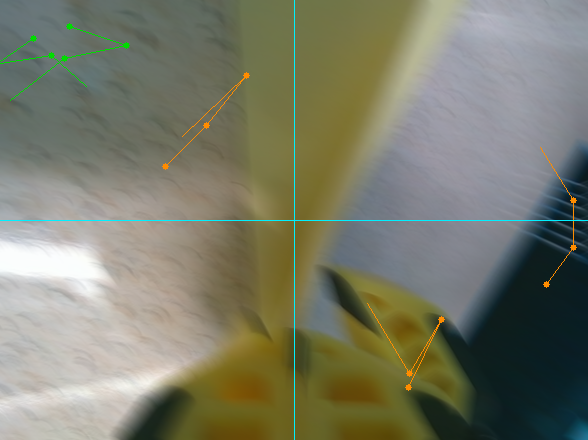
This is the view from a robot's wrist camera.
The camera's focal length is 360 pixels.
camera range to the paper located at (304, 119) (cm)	11.0
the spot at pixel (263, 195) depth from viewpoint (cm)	13.3
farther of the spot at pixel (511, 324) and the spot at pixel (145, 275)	spot at pixel (511, 324)
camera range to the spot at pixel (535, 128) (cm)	34.8
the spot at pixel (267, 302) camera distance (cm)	15.3
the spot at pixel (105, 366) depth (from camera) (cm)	13.7
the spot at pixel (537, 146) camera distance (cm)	38.2
